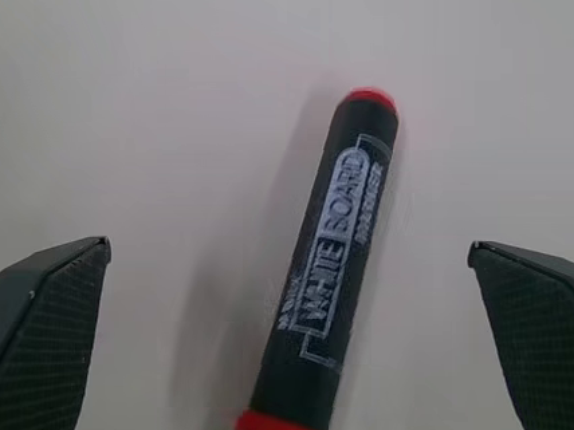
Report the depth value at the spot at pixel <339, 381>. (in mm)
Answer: Roughly 128 mm.
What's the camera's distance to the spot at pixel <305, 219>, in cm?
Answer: Roughly 13.4 cm.
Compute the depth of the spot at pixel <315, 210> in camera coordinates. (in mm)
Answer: Roughly 132 mm.
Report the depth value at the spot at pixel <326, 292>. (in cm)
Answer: Roughly 12.1 cm.
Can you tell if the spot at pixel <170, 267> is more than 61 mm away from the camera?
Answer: Yes.
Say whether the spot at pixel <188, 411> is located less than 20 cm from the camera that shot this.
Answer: Yes.
